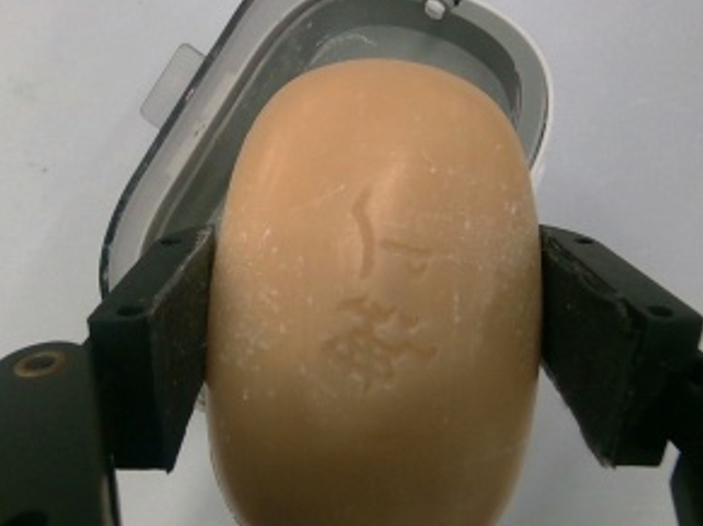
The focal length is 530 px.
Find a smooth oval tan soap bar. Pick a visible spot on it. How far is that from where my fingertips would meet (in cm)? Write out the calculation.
Where the fingertips would meet: pixel (361, 252), depth ~ 10.8 cm
Smooth oval tan soap bar: pixel (370, 341), depth ~ 7.5 cm
Forward = object depth - fingertip depth = 7.5 - 10.8 = -3.3 cm
Right of the fingertips ~ 0.0 cm
Down from the fingertips ~ 1.4 cm
Total distance = sqrt(forward**2 + right**2 + down**2) = sqrt((-3.3)**2 + 0.0**2 + 1.4**2) = 3.6 cm
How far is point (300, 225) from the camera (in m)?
0.078
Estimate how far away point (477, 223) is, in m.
0.082
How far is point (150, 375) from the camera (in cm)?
7.2
